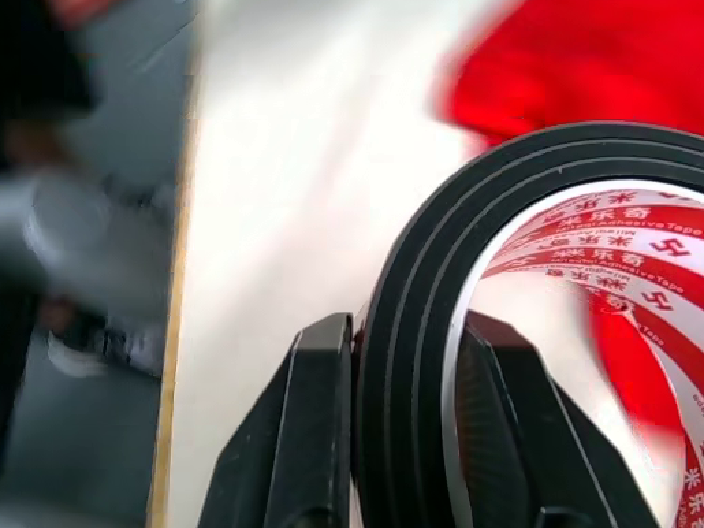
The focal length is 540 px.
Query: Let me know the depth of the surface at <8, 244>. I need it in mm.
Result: about 383 millimeters
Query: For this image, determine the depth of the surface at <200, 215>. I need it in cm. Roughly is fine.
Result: about 24 centimeters
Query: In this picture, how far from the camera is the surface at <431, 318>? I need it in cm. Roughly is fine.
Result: about 9 centimeters
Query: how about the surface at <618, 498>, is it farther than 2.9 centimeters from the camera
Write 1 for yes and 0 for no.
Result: 1
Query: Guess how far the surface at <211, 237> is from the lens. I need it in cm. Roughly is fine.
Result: about 24 centimeters
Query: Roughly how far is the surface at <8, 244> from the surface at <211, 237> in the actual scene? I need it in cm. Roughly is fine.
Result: about 23 centimeters
